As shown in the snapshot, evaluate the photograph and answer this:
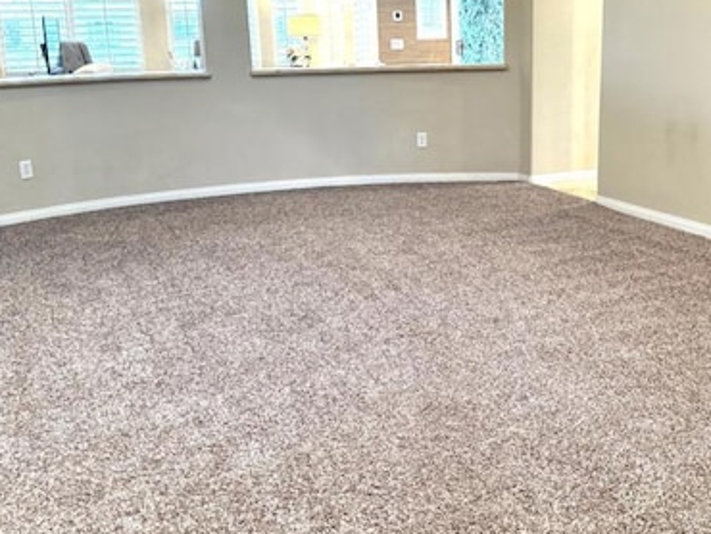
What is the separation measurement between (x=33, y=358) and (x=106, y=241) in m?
1.75

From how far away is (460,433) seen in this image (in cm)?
237

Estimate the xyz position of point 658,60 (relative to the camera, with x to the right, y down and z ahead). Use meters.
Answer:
(1.80, -1.23, 4.50)

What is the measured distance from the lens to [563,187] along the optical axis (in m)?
5.84

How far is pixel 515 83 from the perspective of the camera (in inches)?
234

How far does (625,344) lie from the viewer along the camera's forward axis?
2.92 meters

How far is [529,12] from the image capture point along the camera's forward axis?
569 centimetres

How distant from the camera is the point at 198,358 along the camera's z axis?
10.0 ft

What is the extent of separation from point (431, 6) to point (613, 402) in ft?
24.1

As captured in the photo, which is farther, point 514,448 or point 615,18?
point 615,18

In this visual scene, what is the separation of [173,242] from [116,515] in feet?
8.97

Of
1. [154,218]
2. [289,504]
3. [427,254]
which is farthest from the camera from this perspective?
[154,218]

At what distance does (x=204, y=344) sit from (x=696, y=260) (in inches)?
96.7

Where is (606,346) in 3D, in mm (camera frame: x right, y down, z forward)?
(937, 298, 2912)

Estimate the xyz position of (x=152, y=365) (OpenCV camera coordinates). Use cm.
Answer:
(-73, 35, 301)

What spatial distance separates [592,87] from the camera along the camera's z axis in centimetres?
600

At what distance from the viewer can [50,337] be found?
3345 millimetres

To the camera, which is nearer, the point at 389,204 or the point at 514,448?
the point at 514,448

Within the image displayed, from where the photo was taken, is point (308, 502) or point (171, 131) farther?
point (171, 131)

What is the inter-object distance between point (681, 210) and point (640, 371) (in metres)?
2.18

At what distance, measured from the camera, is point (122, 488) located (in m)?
2.22

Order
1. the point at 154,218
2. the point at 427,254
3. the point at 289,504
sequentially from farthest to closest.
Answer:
the point at 154,218 → the point at 427,254 → the point at 289,504

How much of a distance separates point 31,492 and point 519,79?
472cm
